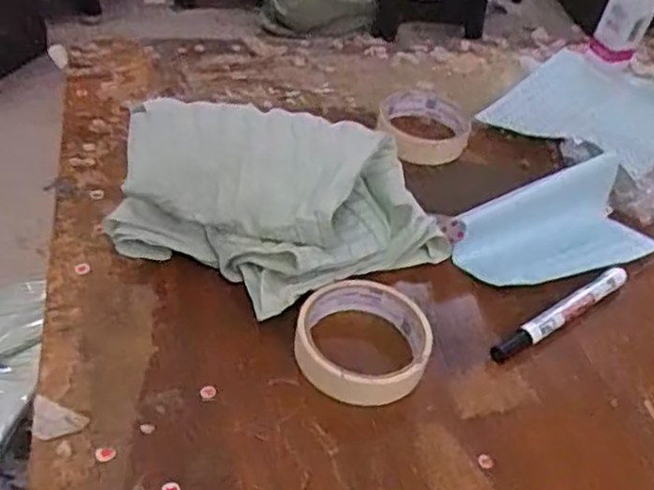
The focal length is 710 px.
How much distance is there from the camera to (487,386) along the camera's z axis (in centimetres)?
47.9

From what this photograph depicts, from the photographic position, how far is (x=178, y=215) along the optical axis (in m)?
0.495

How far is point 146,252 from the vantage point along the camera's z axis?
0.515m

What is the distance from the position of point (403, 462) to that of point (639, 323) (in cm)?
22.2

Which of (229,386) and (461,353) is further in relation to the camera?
(461,353)

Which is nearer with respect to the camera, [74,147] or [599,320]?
[599,320]

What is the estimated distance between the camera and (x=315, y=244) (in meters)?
0.488

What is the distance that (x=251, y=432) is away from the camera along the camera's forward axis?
42.7 centimetres

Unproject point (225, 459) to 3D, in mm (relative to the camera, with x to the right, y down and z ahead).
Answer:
(-60, 127, 411)

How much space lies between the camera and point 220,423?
42.9 centimetres

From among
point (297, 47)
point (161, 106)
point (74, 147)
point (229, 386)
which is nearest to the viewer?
point (229, 386)

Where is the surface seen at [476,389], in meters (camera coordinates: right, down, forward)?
(0.098, 0.097, 0.474)

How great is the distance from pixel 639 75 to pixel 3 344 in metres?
1.031

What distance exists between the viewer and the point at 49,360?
44.6 cm

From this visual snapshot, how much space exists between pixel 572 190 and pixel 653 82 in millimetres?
324

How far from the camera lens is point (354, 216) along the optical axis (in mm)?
543

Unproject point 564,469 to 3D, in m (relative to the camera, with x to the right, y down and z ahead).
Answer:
(0.146, 0.140, 0.441)

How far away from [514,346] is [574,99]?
357 millimetres

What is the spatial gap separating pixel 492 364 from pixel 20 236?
4.993 ft

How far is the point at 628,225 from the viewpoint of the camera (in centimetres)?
60.2

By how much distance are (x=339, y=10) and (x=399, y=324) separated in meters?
1.861

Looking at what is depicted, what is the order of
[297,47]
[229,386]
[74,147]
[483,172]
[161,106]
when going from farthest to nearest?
[297,47] > [483,172] > [74,147] > [161,106] > [229,386]

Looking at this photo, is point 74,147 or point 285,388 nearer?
point 285,388
